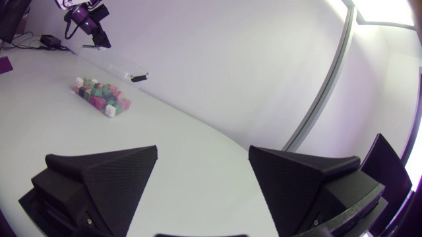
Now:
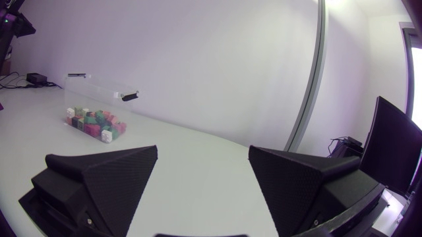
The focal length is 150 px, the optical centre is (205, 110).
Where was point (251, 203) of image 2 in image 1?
[230, 201]
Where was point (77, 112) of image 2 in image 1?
[86, 82]
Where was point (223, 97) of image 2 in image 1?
[230, 92]
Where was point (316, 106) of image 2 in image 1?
[318, 123]
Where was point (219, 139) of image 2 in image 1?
[216, 132]
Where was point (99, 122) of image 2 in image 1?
[106, 96]
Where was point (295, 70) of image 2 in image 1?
[305, 82]
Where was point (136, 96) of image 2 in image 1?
[145, 78]
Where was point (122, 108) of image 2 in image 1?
[130, 84]
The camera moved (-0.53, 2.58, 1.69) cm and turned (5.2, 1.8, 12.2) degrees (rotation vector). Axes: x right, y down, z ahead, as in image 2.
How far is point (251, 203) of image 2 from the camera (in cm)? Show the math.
Same point in image 1: (230, 201)
Lens distortion: too large to triangulate
Depth by eye: about 34.1 cm
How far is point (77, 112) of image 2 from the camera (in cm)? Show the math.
Same point in image 1: (86, 82)
Lens distortion: too large to triangulate
Depth by eye: about 37.4 cm
